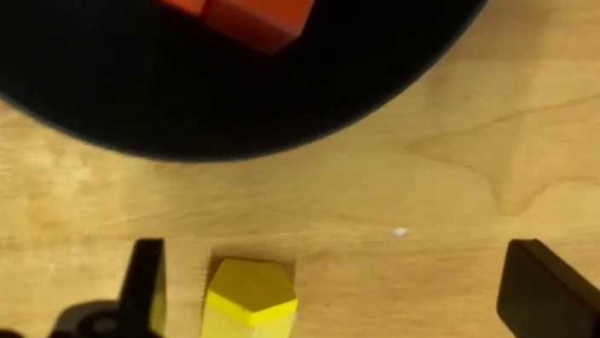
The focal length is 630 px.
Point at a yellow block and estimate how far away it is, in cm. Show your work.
Pixel: (249, 318)
Endpoints: (203, 309), (292, 325)
Apparent size = √((292 − 203)² + (325 − 309)²) = 90 px
True size ≈ 3.9 cm
Depth = focal length × true size / apparent size = 630 × 3.9 / 90 = 27.3 cm
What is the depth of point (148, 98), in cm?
20.1
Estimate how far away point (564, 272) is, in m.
0.136
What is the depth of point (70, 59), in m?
0.197
